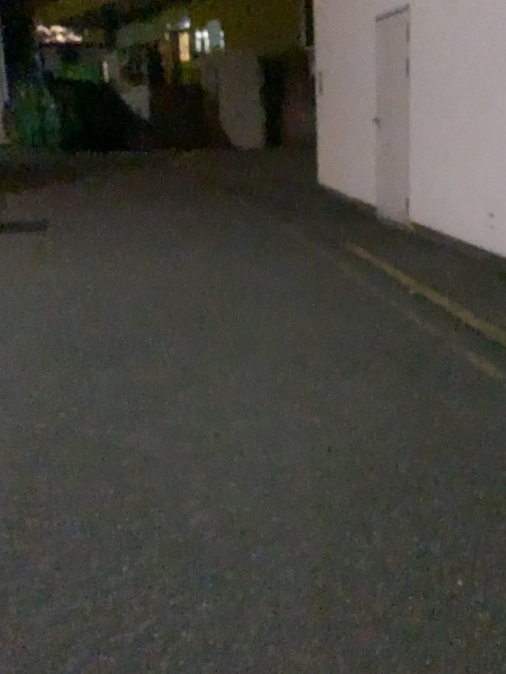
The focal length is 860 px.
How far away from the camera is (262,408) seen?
12.9 ft

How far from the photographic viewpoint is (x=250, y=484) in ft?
10.5

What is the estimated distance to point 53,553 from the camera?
2754 millimetres

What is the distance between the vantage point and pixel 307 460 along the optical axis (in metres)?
3.39

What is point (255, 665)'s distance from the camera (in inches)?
85.9

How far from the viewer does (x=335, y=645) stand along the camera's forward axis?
2.25 meters

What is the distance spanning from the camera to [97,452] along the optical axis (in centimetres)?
352

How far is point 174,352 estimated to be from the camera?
15.6 feet

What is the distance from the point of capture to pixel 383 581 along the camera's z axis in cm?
254
